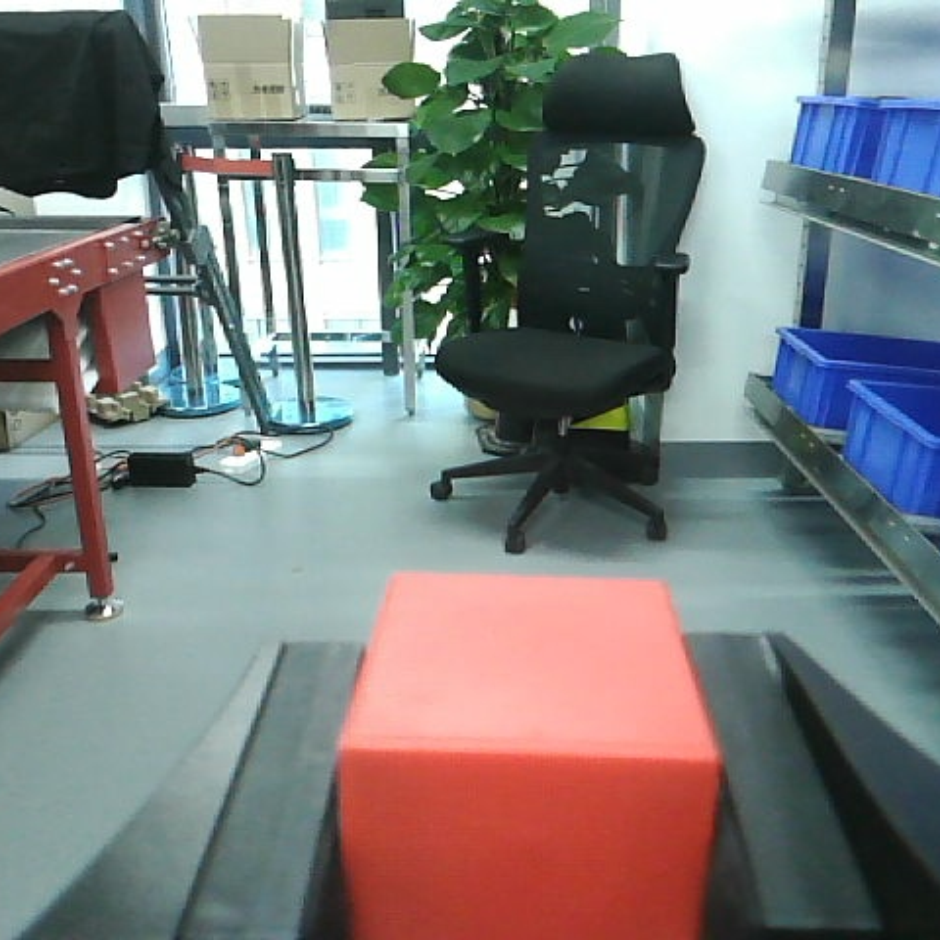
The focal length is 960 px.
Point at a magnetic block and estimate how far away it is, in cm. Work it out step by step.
Pixel: (531, 758)
Edge pixels: (339, 756), (719, 756)
Size in the image = 719 - 339 = 380 px
Real size ~ 3.2 cm
Depth = focal length * real size / size in the image = 960 * 3.2 / 380 = 8.1 cm
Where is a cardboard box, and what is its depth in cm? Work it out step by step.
Pixel: (251, 53)
Edge pixels: (203, 68), (299, 65)
Size in the image = sqrt((299 - 203)**2 + (68 - 65)**2) = 96 px
Real size ~ 28.4 cm
Depth = focal length * real size / size in the image = 960 * 28.4 / 96 = 284.0 cm
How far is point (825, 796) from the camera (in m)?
0.082
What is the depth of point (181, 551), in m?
2.347
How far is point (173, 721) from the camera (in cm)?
171.5
